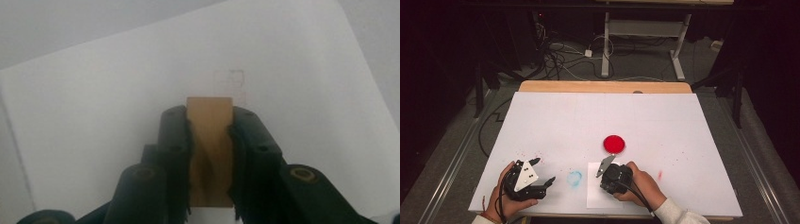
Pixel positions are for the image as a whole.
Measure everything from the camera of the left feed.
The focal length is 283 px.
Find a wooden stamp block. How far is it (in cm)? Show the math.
Position in the image: (210, 152)
Edge pixels: (210, 97), (210, 206)
Size in pixels = 206 − 97 = 109 px
Physical size ≈ 3.6 cm
Depth = focal length × physical size / size in pixels = 283 × 3.6 / 109 = 9.3 cm
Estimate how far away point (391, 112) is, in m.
0.119
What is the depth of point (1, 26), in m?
0.114
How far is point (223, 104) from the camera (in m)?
0.092
